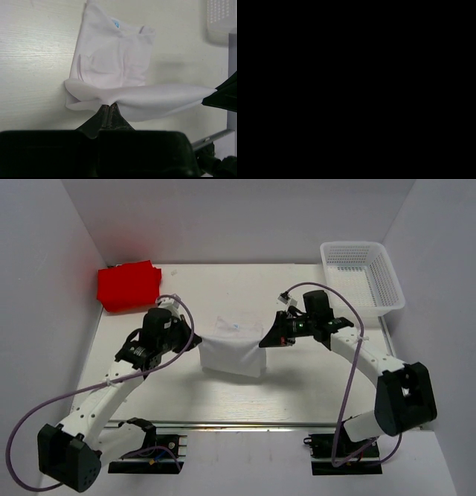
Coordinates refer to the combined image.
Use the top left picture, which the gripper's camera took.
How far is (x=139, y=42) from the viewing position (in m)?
0.38

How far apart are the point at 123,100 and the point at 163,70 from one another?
0.32 metres

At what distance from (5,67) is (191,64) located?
0.51 m

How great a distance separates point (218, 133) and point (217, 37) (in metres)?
0.40

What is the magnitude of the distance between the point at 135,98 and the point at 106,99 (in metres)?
0.04

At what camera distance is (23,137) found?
0.03m

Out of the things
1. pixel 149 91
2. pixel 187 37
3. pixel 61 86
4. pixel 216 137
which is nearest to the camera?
pixel 149 91

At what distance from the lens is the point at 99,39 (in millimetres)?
323

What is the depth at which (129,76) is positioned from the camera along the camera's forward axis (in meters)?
0.37

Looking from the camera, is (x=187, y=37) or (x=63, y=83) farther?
(x=187, y=37)

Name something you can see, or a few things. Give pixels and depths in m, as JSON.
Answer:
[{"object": "cloth", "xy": [111, 66], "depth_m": 0.342}]

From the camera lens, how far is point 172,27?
0.44 m

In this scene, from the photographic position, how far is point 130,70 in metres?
0.37

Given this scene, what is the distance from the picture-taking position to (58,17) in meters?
0.28

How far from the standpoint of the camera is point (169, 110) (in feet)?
0.68

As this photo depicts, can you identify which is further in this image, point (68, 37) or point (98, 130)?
point (68, 37)

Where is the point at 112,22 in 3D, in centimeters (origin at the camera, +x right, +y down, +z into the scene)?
(-0.8, -15.9, 33.7)

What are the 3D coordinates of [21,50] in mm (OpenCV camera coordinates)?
(-165, -70, 253)
